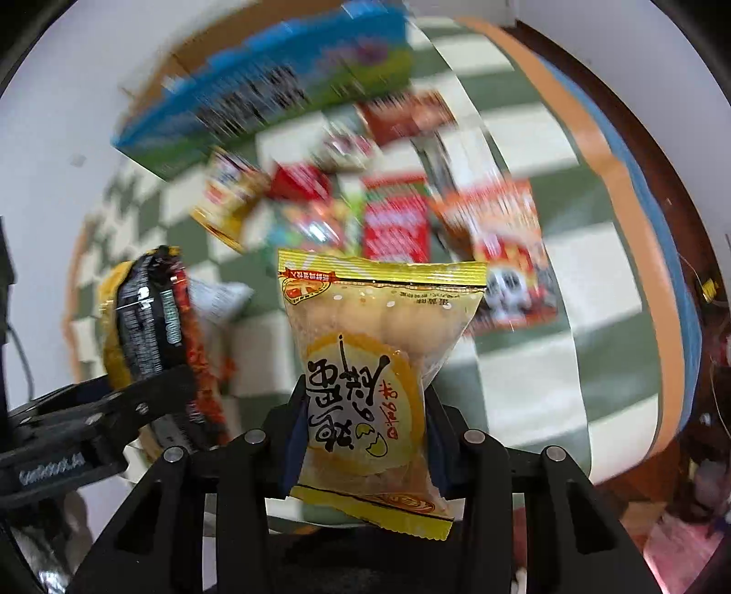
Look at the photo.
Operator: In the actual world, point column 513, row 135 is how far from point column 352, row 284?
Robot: 19.6cm
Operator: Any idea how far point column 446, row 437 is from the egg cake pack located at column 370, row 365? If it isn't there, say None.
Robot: 3.4cm
